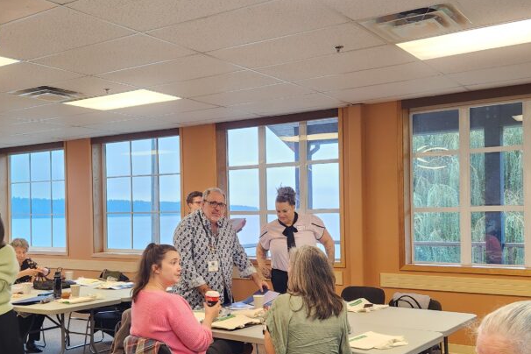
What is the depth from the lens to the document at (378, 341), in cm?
337.8
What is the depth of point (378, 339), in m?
3.363
